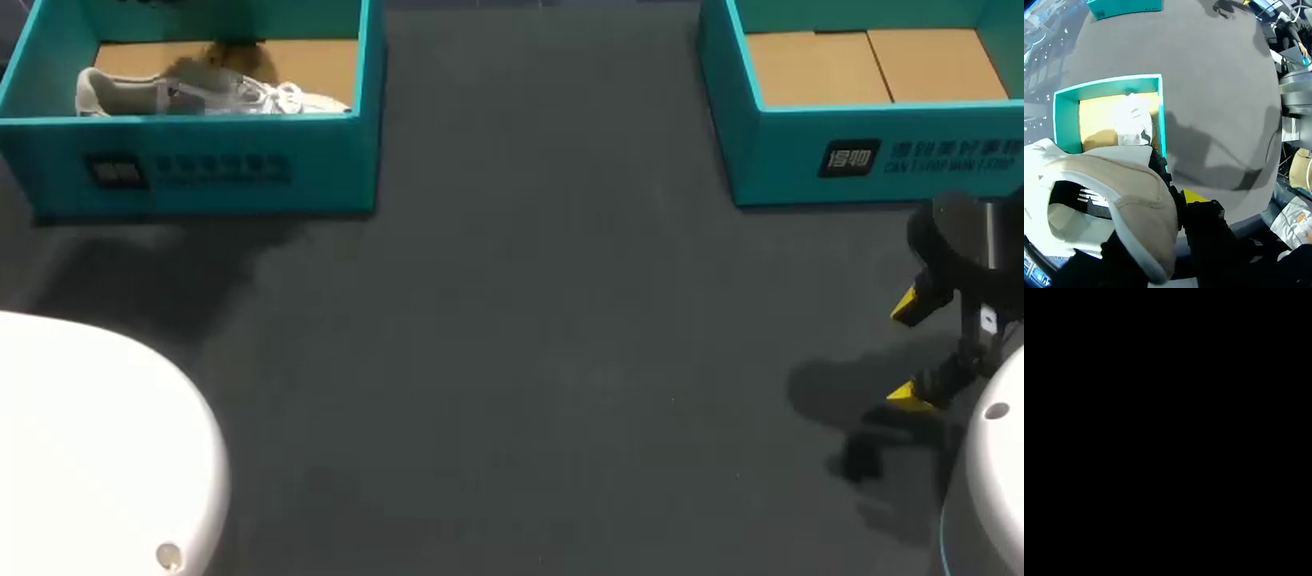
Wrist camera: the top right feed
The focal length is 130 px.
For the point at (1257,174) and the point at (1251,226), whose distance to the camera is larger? The point at (1251,226).
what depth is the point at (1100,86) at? 26.2 cm.
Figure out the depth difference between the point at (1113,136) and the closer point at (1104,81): 15.0 cm.
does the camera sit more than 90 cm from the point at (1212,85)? No.
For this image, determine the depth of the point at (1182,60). 37.2 cm.
